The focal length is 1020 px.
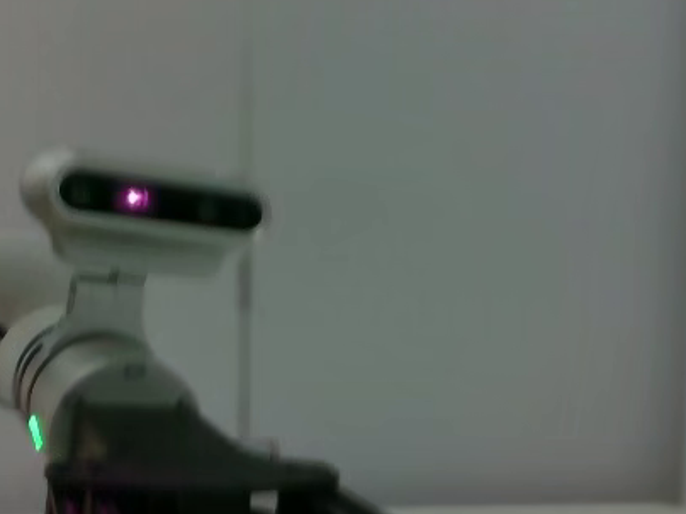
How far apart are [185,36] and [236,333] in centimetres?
23.0

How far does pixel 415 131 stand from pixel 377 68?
0.06 meters

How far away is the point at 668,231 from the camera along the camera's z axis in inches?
34.27

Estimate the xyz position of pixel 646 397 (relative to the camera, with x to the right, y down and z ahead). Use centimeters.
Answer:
(26.3, 12.3, 89.4)

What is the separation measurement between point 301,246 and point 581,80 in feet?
0.85

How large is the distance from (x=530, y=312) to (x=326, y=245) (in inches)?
7.27

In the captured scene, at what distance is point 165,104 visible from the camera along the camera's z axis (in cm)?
76.7

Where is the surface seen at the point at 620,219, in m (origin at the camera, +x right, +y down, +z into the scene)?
(0.231, -0.031, 0.861)

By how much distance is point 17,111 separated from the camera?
748 mm

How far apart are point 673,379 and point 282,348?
0.34 metres

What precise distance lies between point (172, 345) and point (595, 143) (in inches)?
14.87

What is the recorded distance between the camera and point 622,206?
0.86 m

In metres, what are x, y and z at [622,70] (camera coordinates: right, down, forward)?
(0.224, -0.149, 0.838)

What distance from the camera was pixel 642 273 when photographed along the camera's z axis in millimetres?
873

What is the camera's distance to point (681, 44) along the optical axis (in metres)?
0.84

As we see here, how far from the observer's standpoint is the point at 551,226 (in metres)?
0.85

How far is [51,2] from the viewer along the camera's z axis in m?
0.74

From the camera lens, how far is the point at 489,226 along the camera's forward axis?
0.84 metres
